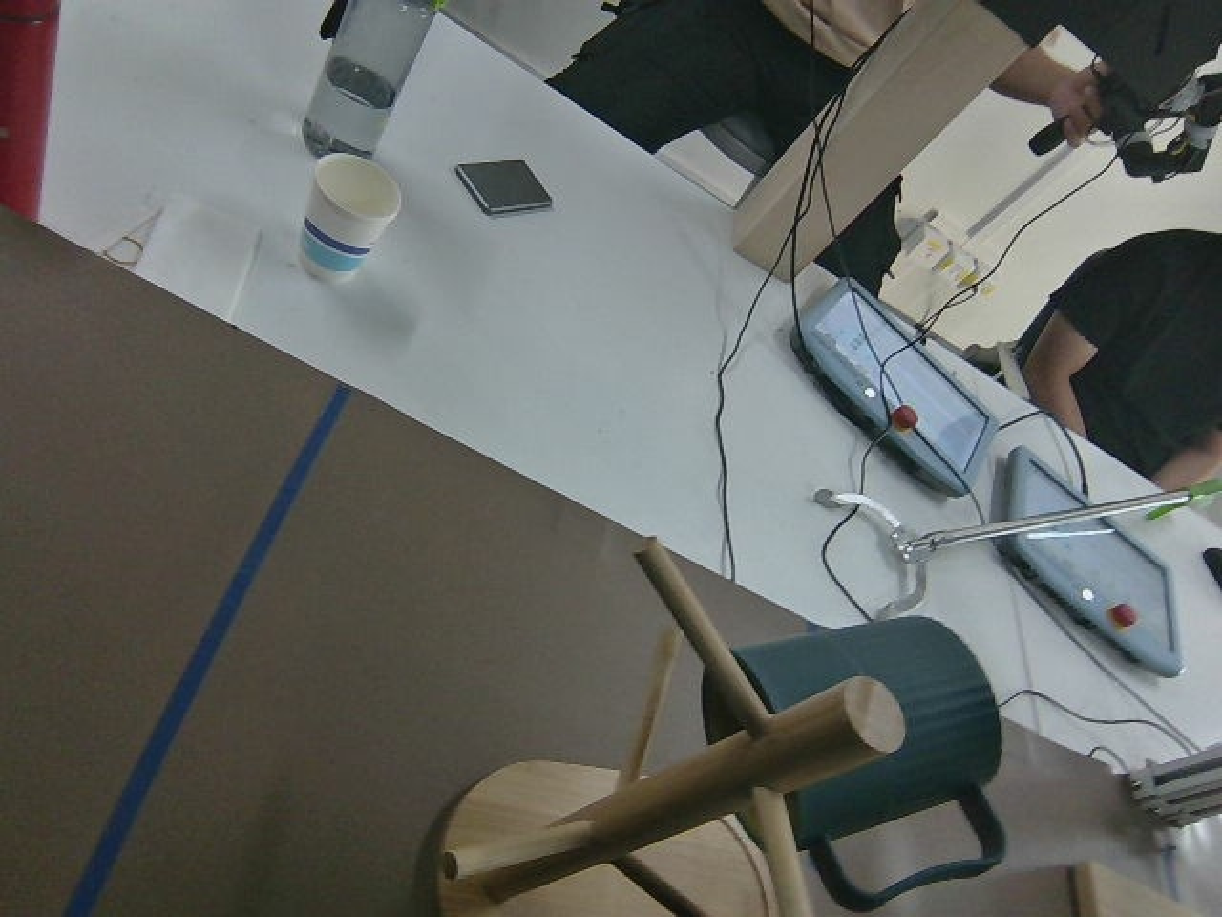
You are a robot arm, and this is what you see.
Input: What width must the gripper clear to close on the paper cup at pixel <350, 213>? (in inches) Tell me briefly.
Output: That'd be about 2.5 inches.
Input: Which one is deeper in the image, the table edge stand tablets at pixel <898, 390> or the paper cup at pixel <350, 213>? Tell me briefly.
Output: That would be the table edge stand tablets.
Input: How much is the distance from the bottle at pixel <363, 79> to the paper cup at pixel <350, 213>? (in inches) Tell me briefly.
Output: That's roughly 6.3 inches.
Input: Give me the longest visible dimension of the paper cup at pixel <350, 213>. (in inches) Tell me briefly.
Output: I'd say 4.2 inches.
